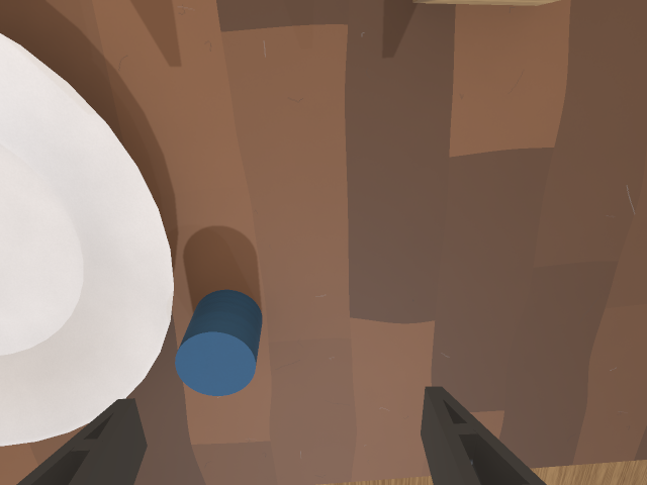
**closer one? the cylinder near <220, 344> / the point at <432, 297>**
The cylinder near <220, 344> is nearer.

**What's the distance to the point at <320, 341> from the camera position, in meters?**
Roughly 0.22 meters.

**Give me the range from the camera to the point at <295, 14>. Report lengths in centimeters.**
Around 16 centimeters.

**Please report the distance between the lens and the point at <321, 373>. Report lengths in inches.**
9 inches or so.

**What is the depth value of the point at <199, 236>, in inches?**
Roughly 8 inches from the viewpoint.

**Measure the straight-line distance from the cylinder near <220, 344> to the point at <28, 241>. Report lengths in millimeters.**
Around 99 millimeters, point to point.

